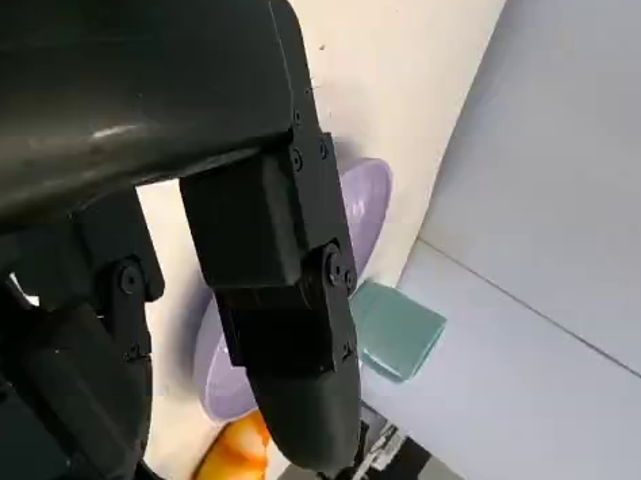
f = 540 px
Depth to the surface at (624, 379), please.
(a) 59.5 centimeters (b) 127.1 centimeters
a
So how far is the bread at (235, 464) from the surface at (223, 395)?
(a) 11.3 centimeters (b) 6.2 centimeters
a
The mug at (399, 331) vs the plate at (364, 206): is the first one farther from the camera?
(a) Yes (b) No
a
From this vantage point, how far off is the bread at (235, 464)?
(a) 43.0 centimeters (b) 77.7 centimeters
a
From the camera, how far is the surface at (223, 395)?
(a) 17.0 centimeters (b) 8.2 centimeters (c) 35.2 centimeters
c
